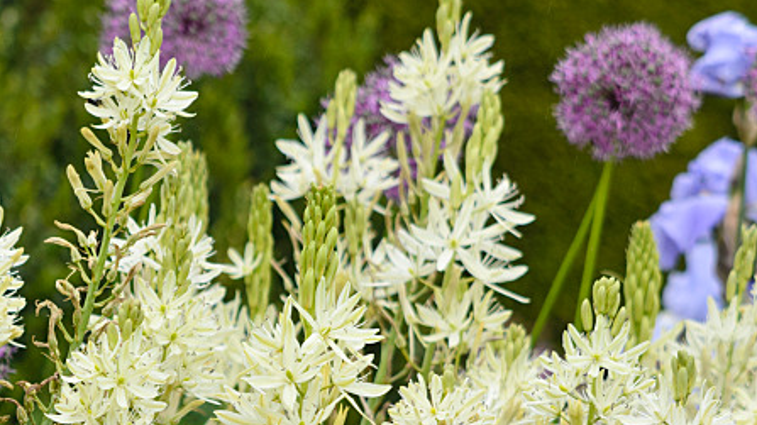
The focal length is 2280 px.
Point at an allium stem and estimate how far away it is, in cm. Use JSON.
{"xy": [569, 258], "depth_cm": 143.3}
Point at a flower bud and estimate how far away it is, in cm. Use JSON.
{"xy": [642, 281], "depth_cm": 135.4}
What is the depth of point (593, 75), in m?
1.582
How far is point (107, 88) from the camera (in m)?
1.167
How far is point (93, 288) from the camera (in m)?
1.162
